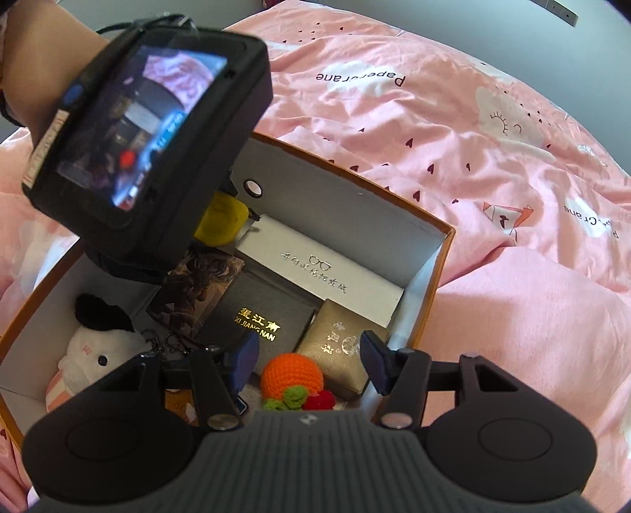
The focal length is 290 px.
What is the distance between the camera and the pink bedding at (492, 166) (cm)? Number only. 37.7
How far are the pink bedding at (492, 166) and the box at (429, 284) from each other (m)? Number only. 0.323
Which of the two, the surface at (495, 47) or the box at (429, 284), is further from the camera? surface at (495, 47)
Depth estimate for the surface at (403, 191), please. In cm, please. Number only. 32.3
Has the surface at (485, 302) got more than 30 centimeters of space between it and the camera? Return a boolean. False
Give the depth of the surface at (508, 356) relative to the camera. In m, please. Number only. 0.178
